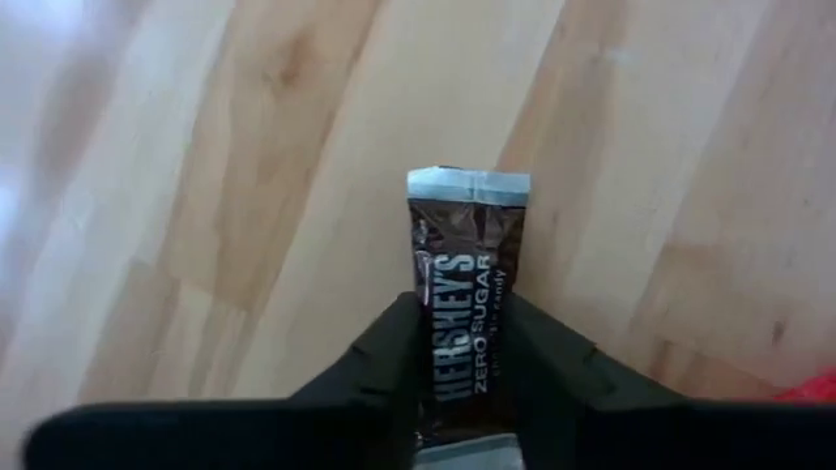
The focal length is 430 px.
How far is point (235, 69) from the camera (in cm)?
11.2
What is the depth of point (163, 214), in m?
0.116
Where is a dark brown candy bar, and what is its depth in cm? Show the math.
Position in the image: (468, 203)
Opposite edges: (468, 170), (468, 438)
Size in the image = 438 − 170 = 268 px
Real size ≈ 6.3 cm
Distance = focal length × real size / size in the image = 430 × 6.3 / 268 = 10.1 cm
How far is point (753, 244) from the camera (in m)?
0.098
